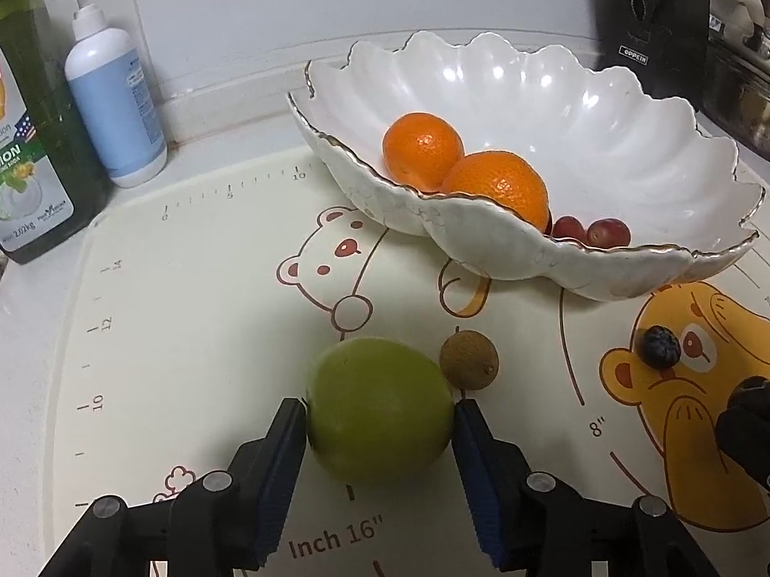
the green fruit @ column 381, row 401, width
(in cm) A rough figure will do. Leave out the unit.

4

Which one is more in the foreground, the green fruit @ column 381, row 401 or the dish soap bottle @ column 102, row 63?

green fruit

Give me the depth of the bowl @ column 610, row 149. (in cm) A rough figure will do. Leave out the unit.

25

